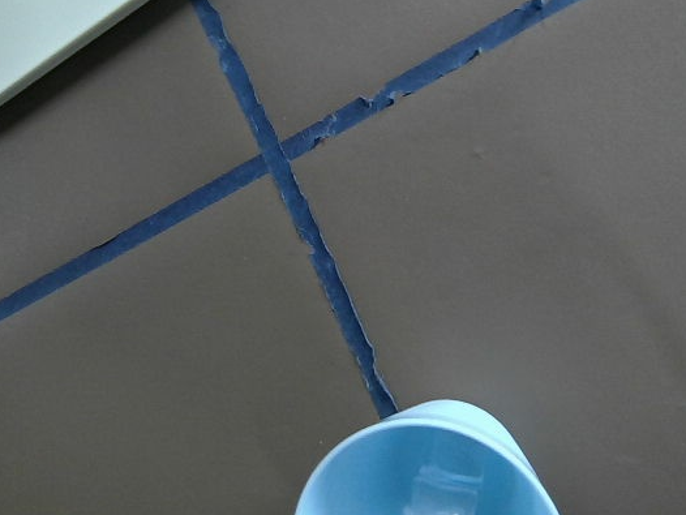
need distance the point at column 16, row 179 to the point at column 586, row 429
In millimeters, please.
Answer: Somewhere around 293 mm.
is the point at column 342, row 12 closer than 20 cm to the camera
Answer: No.
